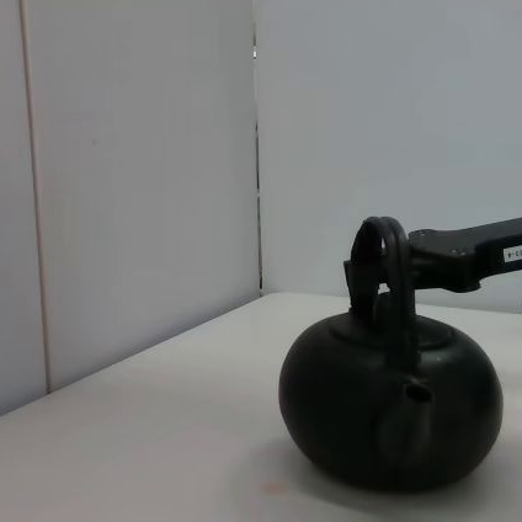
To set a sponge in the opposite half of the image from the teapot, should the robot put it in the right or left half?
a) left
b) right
a)
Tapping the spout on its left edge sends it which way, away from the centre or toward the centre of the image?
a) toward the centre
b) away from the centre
b)
